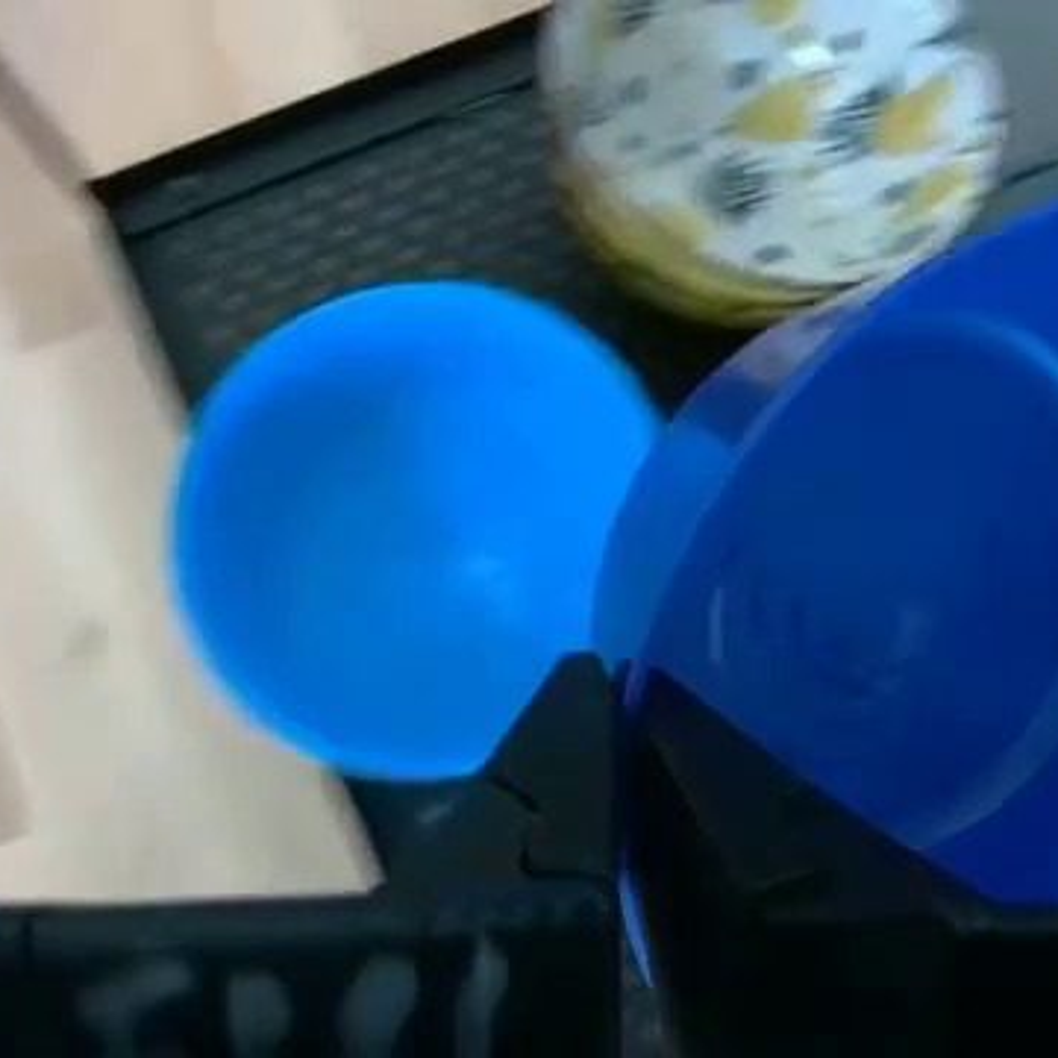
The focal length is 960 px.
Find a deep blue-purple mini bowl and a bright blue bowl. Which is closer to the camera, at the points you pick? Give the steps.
Deep blue-purple mini bowl: at (1033, 559), depth ≈ 14.4 cm
Bright blue bowl: at (401, 530), depth ≈ 27.4 cm
Comparison: 14.4 < 27.4
Closer to the camera: deep blue-purple mini bowl
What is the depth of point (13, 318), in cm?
29.2
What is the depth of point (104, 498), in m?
0.283
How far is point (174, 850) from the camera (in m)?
0.266
